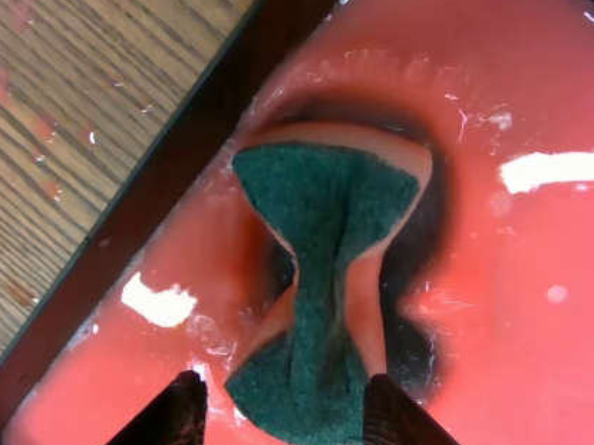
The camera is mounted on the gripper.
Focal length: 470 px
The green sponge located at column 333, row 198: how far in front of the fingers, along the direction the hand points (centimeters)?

3.7 centimetres forward.

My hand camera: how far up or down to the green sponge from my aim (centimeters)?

Offset is 2.8 centimetres up.

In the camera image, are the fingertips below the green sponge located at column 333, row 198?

Yes.

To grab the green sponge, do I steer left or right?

I'd say right.

